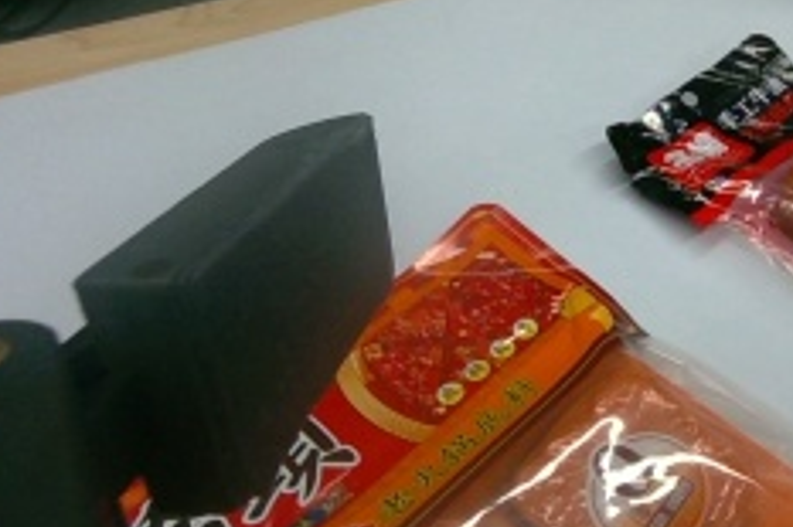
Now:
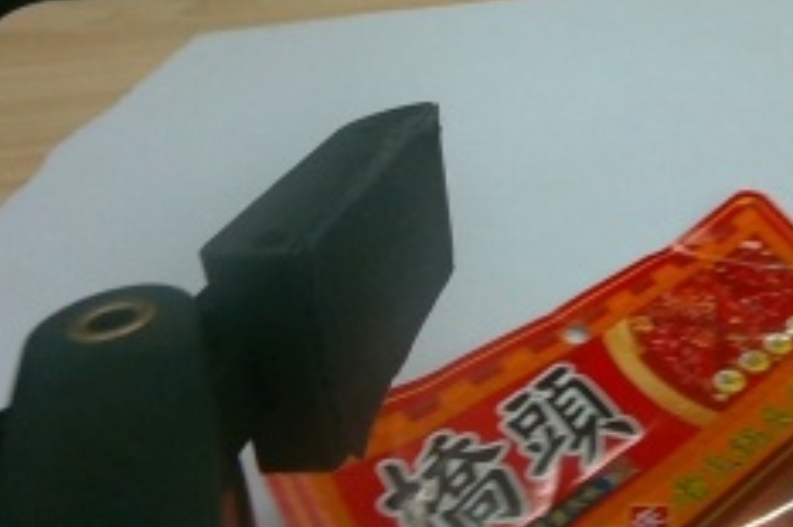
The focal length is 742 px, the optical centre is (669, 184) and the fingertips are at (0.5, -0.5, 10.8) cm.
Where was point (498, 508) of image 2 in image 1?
out of view
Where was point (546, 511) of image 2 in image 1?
out of view
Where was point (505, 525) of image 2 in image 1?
out of view
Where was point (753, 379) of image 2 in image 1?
[473, 387]
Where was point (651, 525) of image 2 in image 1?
out of view
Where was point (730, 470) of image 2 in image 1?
[435, 480]
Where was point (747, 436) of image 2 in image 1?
[458, 444]
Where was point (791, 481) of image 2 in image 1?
[490, 479]
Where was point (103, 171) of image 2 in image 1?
out of view
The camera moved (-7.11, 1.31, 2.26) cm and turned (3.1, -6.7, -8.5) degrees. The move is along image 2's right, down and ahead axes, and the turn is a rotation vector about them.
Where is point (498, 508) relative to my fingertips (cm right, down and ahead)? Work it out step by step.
In image 1: out of view, so can't triangulate
Depth ≈ 18.1 cm
Right of the camera = (x − centre x) × depth / focal length = (498 − 669) × 18.1 / 742 = -4.2 cm
Down from the camera = (y − centre y) × depth / focal length = (508 − 184) × 18.1 / 742 = 7.9 cm
From the fingertips = (right, down, depth) − fingertips = (-4.2, 7.9, 18.1) − (0.5, -0.5, 10.8) = (-4.7, 8.4, 7.3) cm
Between the fingers? no
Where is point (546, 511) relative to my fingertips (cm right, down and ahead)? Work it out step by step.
In image 1: out of view, so can't triangulate
Depth ≈ 18.2 cm
Right of the camera = (x − centre x) × depth / focal length = (546 − 669) × 18.2 / 742 = -3.0 cm
Down from the camera = (y − centre y) × depth / focal length = (511 − 184) × 18.2 / 742 = 8.0 cm
From the fingertips = (right, down, depth) − fingertips = (-3.0, 8.0, 18.2) − (0.5, -0.5, 10.8) = (-3.5, 8.5, 7.4) cm
Between the fingers? no
